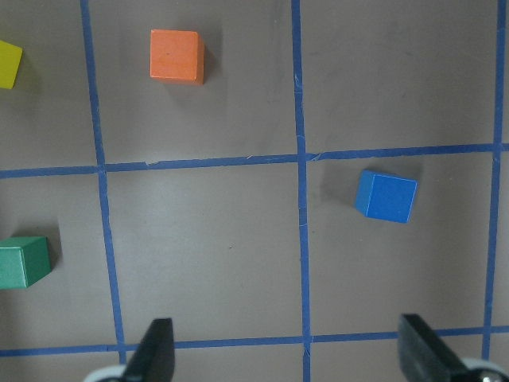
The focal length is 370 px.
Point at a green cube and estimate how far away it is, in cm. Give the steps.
Position in the image: (24, 255)
Opposite edges: (25, 237), (25, 287)
Apparent size = 287 - 237 = 50 px
Physical size: about 6.0 cm
Depth = focal length * physical size / apparent size = 370 * 6.0 / 50 = 44.4 cm
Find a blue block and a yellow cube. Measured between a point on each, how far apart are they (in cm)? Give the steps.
Blue block: at (386, 195), depth: about 40.0 cm
Yellow cube: at (9, 52), depth: about 40.4 cm
Offset in the image plane: about 44.1 cm
Depth offset = 40.4 - 40.0 = 0.4 cm
Distance = sqrt(offset in the image plane^2 + depth offset^2) = sqrt(44.1^2 + 0.4^2) = 44.1 cm
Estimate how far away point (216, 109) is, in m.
0.437
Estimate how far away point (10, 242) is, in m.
0.436
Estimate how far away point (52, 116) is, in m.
0.439
